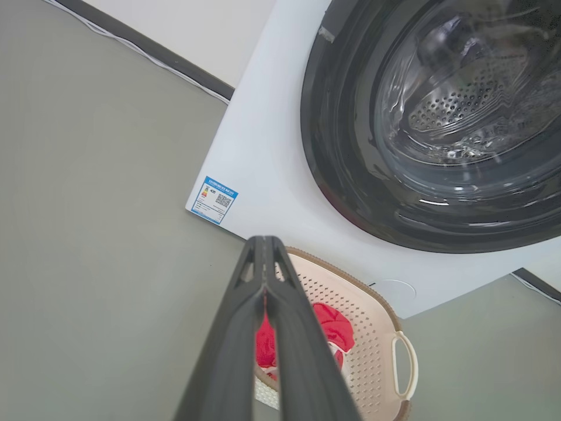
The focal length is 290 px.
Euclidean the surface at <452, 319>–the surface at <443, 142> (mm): 718
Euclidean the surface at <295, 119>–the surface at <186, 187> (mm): 351
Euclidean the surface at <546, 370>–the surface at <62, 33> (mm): 2091
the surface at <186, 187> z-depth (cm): 71.3
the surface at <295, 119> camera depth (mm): 502
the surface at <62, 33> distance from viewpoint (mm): 812
